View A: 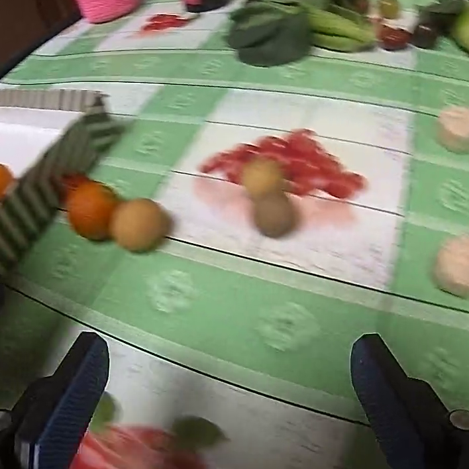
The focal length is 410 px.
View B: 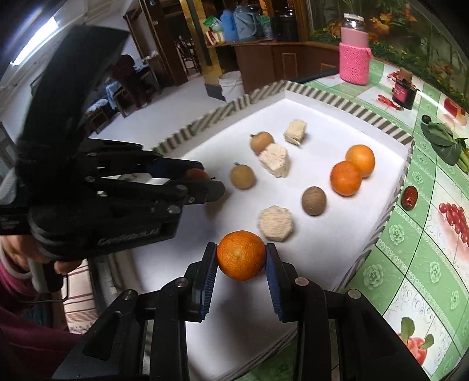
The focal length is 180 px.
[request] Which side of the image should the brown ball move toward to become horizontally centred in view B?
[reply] left
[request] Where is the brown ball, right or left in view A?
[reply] left
